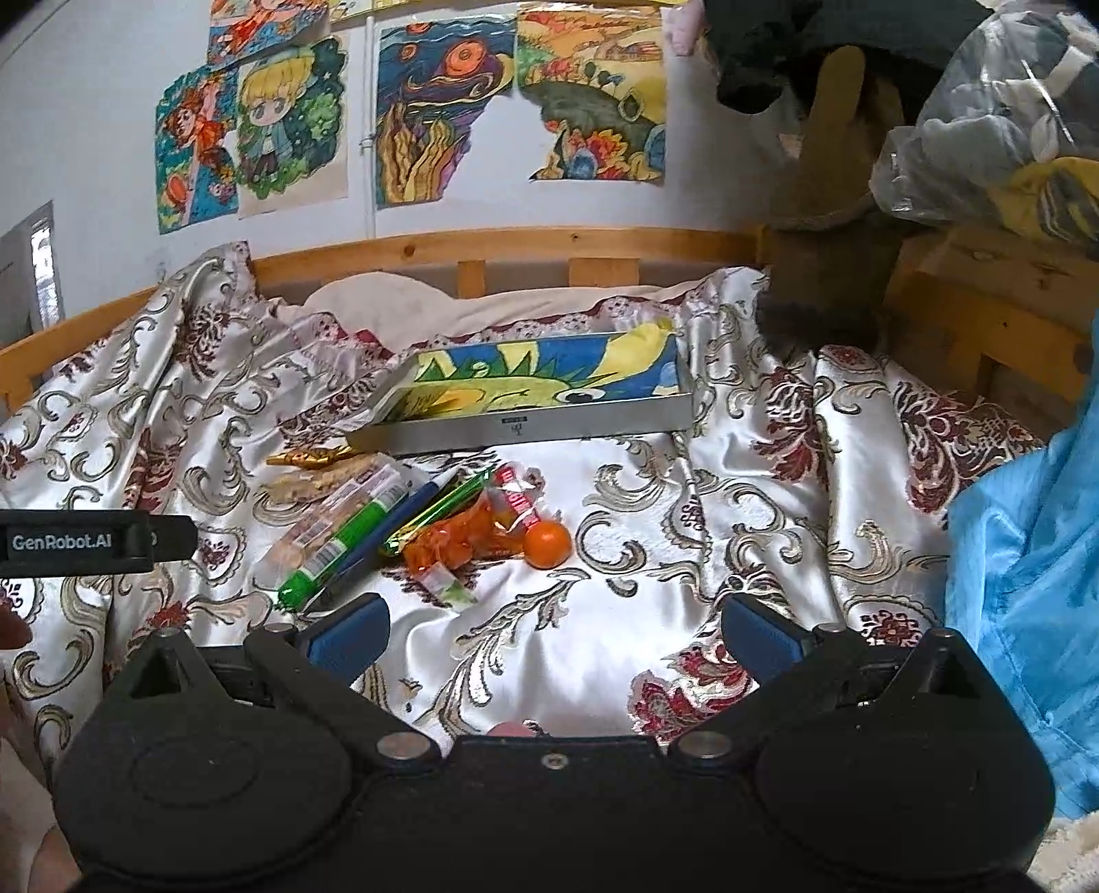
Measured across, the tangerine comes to 3 cm.
